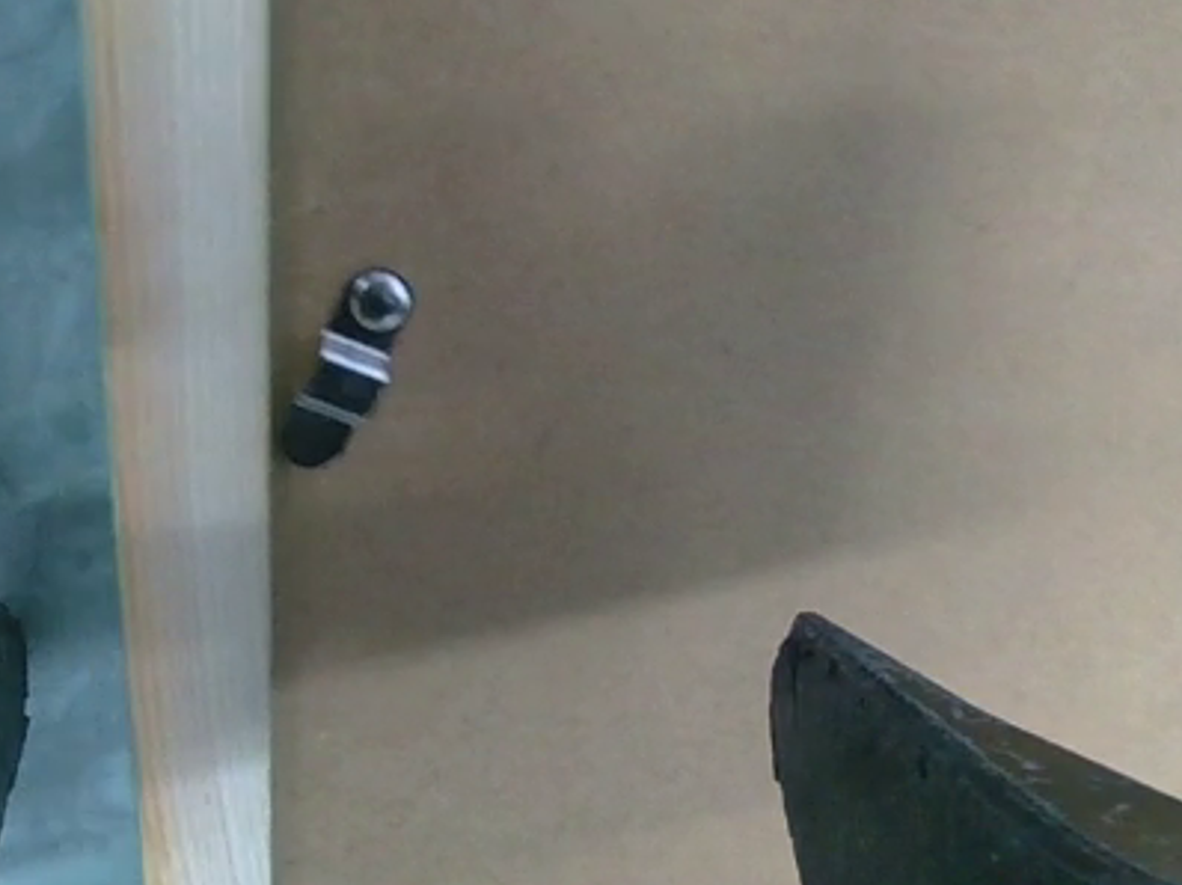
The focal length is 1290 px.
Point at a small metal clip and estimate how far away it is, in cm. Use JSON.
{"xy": [375, 301], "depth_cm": 14.2}
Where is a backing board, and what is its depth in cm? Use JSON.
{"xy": [1014, 161], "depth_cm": 15.7}
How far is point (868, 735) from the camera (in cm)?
11.4
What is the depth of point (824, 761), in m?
0.127
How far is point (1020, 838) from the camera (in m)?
0.084
